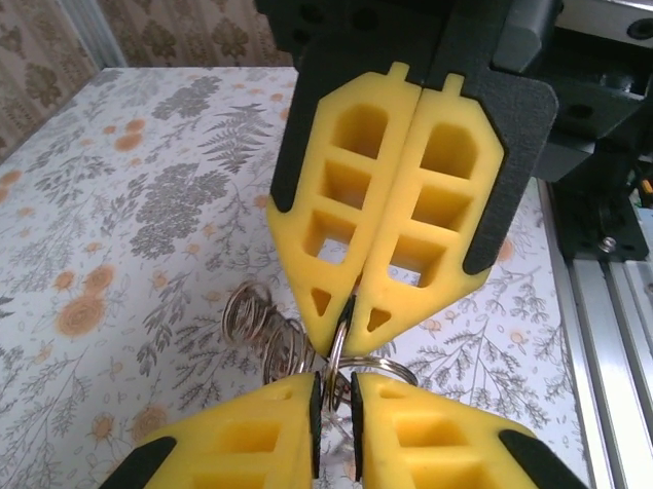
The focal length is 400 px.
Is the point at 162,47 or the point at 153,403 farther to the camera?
the point at 162,47

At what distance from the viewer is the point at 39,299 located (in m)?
0.401

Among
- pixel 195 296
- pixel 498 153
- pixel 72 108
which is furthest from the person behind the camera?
pixel 72 108

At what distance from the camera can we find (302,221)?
0.088m

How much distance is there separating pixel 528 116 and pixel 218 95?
618 millimetres

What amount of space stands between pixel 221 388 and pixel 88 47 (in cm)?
72.4

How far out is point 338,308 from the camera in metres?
0.090

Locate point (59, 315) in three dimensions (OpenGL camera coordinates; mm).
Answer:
(-258, -69, -385)

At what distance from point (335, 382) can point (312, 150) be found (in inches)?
2.05

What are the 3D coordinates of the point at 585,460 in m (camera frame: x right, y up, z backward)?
(0.174, -0.145, -0.264)

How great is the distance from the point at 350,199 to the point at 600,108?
0.070m

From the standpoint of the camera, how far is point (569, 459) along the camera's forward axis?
0.266 metres

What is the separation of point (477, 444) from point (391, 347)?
0.277m

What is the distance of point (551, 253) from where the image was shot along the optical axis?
373 mm

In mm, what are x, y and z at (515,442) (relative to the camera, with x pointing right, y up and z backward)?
(29, -30, -60)

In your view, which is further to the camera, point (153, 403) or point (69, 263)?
point (69, 263)

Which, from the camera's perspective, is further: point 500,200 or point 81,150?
point 81,150

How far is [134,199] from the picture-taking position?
1.588 feet

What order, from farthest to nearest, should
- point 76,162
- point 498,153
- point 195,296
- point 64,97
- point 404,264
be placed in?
point 64,97 > point 76,162 > point 195,296 > point 404,264 > point 498,153

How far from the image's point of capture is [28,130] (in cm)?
63.9

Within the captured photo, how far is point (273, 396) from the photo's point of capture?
78mm

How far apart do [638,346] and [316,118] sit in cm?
34.9

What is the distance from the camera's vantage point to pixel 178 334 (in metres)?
0.359
